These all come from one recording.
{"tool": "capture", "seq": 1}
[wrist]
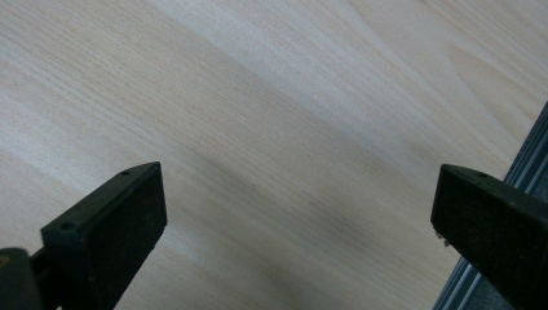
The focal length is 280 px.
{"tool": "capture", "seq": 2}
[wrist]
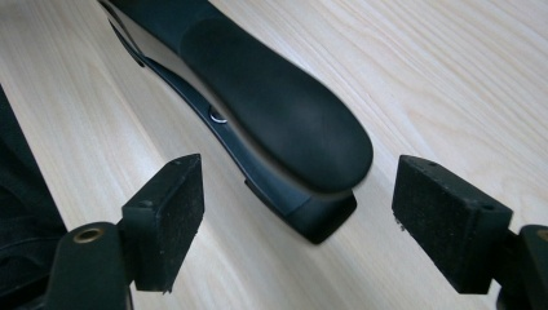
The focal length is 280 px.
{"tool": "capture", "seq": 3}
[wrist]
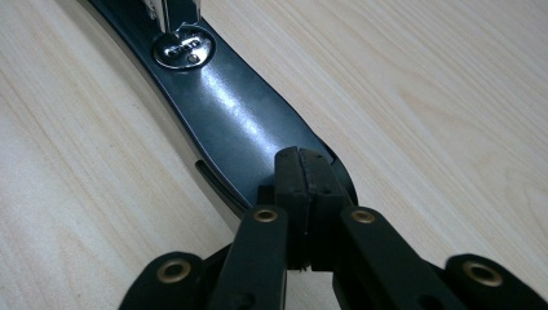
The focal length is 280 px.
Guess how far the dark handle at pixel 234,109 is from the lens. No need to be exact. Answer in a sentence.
The distance from the camera to the dark handle at pixel 234,109 comes out to 0.12m.
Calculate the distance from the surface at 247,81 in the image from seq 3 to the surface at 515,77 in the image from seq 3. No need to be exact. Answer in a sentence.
The 3D distance between the surface at 247,81 in the image from seq 3 and the surface at 515,77 in the image from seq 3 comes to 0.20m.
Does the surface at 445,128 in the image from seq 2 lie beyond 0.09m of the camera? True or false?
true
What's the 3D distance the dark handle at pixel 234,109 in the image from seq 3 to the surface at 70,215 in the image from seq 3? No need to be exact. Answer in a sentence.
The segment joining the dark handle at pixel 234,109 in the image from seq 3 and the surface at 70,215 in the image from seq 3 has a length of 0.07m.
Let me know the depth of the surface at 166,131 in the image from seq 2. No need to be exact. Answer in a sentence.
From where the picture was taken, the surface at 166,131 in the image from seq 2 is about 0.21m away.
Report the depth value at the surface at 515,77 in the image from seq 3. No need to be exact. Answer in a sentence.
The surface at 515,77 in the image from seq 3 has a depth from the camera of 0.20m.
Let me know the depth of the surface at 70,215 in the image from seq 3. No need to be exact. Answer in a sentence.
The camera depth at the surface at 70,215 in the image from seq 3 is 0.11m.
